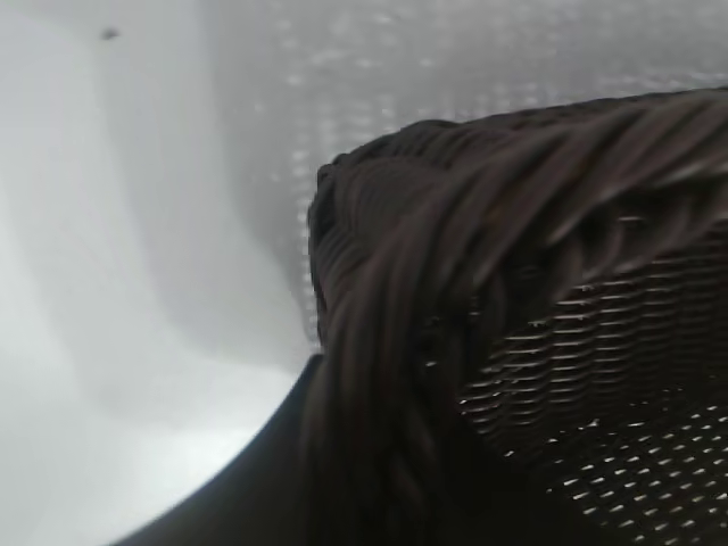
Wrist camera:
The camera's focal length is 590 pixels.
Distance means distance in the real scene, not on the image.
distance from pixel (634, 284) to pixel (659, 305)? Estimated: 0.015 meters.
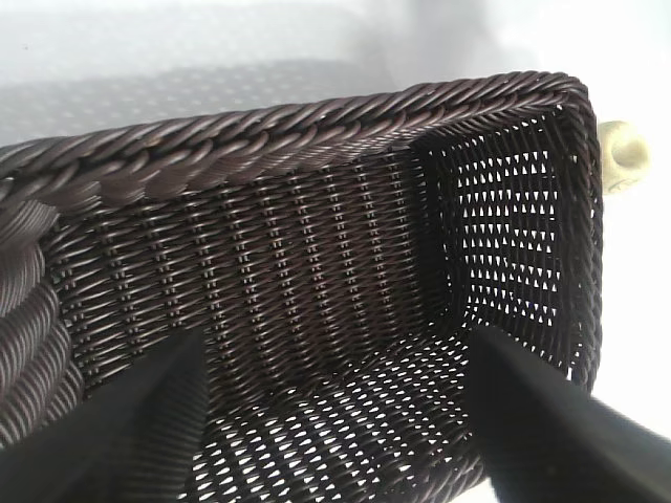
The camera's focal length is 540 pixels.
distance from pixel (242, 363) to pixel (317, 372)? Estimated: 0.045 meters.
